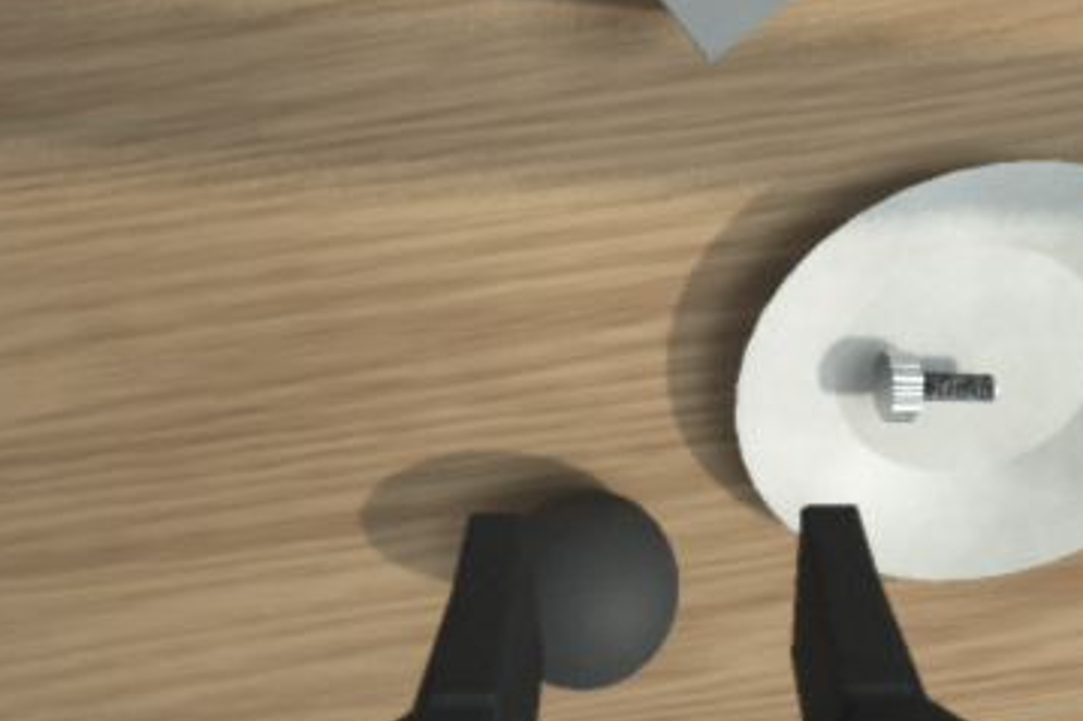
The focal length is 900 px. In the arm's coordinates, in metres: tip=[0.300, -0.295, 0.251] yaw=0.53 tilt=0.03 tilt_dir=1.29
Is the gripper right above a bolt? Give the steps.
Bolt: pixel (912, 387)
Spot straight below the gripper: (637, 117)
Gap right in the image ≈ 0.085 m
Gap up in the image ≈ -0.085 m
Image right, in the arm's axes = (cos(yaw), sin(yaw)) = (cos(0.53), sin(0.53)) = (0.863, 0.506)
Image up, in the arm's axes = (-sin(yaw), cos(yaw)) = (-0.506, 0.863)
Move = gap right × image right + gap up × image up = 0.085 × (0.863, 0.506) + (-0.085) × (-0.506, 0.863) = (0.116, -0.030) m
Target = tip + move = (0.300, -0.295) + (0.116, -0.030) = (0.416, -0.325) m
Distance to move = √(0.116² + (-0.030)²) = 0.120 m
Lined up (within 0.02 m)? 0.120 ≥ 0.02, so no
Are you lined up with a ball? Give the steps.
Ball: pixel (598, 586)
Spot straight below the gripper: (637, 117)
Gap right in the image ≈ -0.017 m
Gap up in the image ≈ -0.135 m
Image right, in the arm's axes = (cos(yaw), sin(yaw)) = (cos(0.53), sin(0.53)) = (0.863, 0.506)
Image up, in the arm's axes = (-sin(yaw), cos(yaw)) = (-0.506, 0.863)
Move = gap right × image right + gap up × image up = -0.017 × (0.863, 0.506) + (-0.135) × (-0.506, 0.863) = (0.054, -0.125) m
Target = tip + move = (0.300, -0.295) + (0.054, -0.125) = (0.354, -0.420) m
Distance to move = √(0.054² + (-0.125)²) = 0.136 m
Lined up (within 0.02 m)? 0.136 ≥ 0.02, so no
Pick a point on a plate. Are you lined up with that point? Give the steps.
Plate: pixel (1024, 306)
Spot straight below the gripper: (637, 117)
Gap right in the image ≈ 0.128 m
Gap up in the image ≈ -0.069 m
Image right, in the arm's axes = (cos(yaw), sin(yaw)) = (cos(0.53), sin(0.53)) = (0.863, 0.506)
Image up, in the arm's axes = (-sin(yaw), cos(yaw)) = (-0.506, 0.863)
Move = gap right × image right + gap up × image up = 0.128 × (0.863, 0.506) + (-0.069) × (-0.506, 0.863) = (0.145, 0.005) m
Target = tip + move = (0.300, -0.295) + (0.145, 0.005) = (0.445, -0.290) m
Distance to move = √(0.145² + 0.005²) = 0.145 m
Lined up (within 0.02 m)? 0.145 ≥ 0.02, so no
